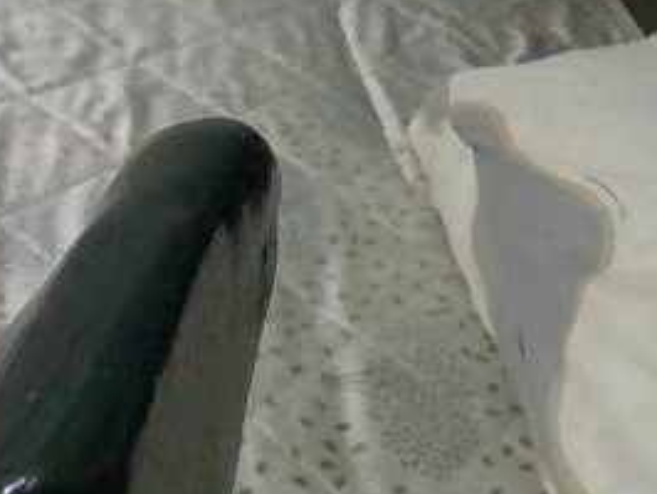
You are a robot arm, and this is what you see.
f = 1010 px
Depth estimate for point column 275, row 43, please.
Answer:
83 cm, roughly.
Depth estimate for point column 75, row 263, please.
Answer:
8 cm, roughly.
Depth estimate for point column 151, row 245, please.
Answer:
8 cm, roughly.
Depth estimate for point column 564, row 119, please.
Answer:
61 cm, roughly.
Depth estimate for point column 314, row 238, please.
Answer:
67 cm, roughly.
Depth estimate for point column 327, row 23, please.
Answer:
88 cm, roughly.
